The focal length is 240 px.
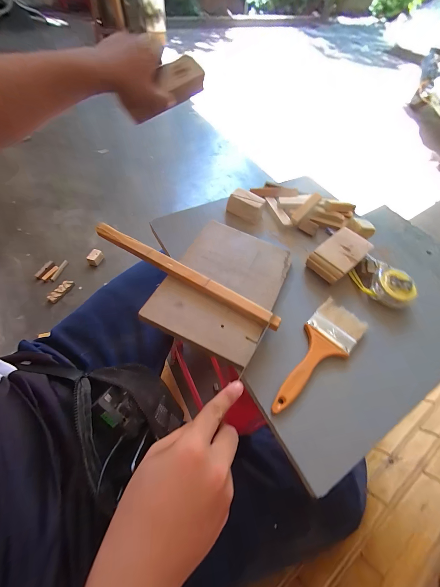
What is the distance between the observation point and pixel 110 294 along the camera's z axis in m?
0.509

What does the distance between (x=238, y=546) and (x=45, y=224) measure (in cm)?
134.4

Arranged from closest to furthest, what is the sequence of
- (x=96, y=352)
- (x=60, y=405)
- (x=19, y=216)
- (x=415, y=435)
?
1. (x=60, y=405)
2. (x=96, y=352)
3. (x=415, y=435)
4. (x=19, y=216)

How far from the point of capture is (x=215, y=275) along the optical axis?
0.362 metres

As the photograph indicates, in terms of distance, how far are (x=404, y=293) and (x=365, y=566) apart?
0.443m

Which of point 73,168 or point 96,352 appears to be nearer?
point 96,352

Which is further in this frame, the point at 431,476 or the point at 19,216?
the point at 19,216

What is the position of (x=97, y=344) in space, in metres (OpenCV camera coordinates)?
(-0.219, 0.091, 0.426)

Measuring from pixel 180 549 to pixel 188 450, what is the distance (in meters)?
0.058

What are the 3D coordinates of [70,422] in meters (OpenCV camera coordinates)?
(-0.197, 0.169, 0.312)

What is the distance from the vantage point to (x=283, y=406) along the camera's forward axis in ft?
0.929

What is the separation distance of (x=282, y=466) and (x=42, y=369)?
1.361 ft

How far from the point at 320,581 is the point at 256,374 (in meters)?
0.392

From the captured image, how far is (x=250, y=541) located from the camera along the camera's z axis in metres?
0.342

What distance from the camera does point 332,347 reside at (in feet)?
1.063

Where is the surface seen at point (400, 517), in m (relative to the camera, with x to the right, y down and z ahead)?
(0.319, 0.395, 0.419)

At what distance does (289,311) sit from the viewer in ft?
1.401

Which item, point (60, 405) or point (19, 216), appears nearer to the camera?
point (60, 405)

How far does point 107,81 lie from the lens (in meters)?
0.345

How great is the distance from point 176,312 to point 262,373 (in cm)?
14.1

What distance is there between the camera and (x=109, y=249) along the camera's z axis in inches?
40.57

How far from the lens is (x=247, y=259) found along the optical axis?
1.272 ft

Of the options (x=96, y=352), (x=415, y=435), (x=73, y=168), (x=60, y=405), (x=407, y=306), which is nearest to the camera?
(x=60, y=405)
